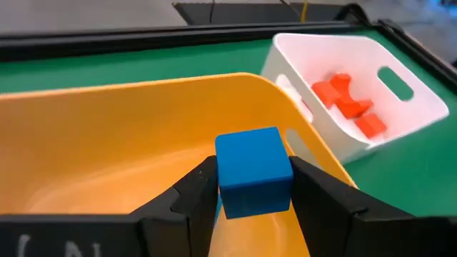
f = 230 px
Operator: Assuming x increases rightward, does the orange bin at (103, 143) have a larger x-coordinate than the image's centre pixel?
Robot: no
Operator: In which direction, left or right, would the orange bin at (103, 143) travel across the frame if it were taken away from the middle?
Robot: left
